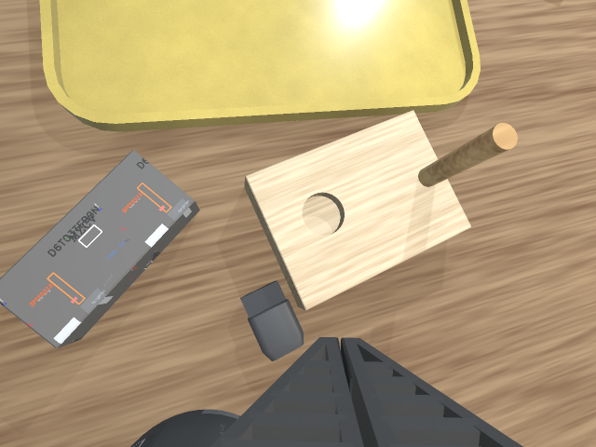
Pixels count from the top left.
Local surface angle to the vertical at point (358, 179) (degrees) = 90
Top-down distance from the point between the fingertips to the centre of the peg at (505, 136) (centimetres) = 10.8
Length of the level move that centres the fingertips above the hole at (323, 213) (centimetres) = 5.6
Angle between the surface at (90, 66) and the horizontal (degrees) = 0
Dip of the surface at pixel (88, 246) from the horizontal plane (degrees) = 0
